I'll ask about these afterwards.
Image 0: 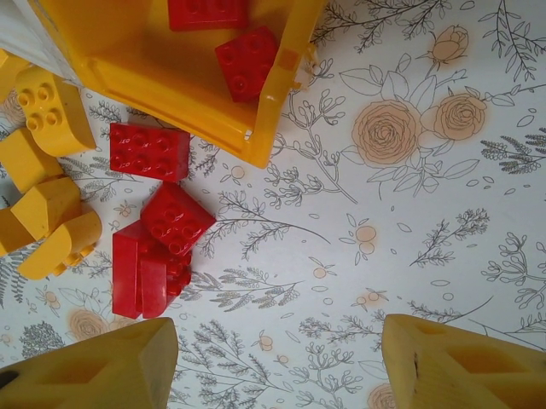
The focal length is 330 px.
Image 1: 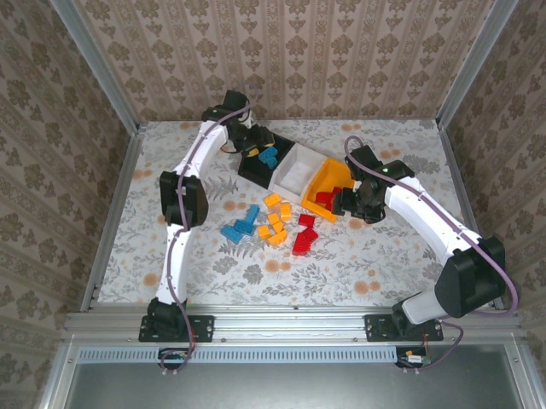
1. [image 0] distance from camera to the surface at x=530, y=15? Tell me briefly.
Depth: 0.171 metres.
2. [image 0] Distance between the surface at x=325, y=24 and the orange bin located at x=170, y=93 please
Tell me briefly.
About 0.097 metres apart.
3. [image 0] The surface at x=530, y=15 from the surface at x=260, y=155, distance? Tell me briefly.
Looks like 0.157 metres.
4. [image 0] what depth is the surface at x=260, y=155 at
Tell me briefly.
0.174 metres.
